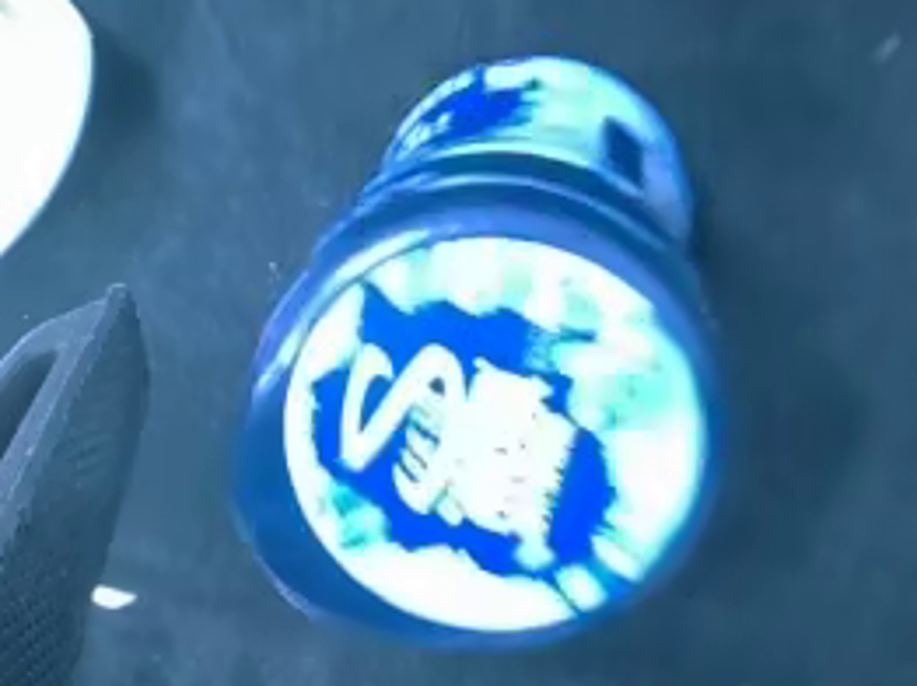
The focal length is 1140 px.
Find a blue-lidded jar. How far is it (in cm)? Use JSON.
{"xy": [481, 425], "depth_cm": 11.0}
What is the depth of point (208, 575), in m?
0.222
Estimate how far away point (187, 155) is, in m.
0.184
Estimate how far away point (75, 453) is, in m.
0.112
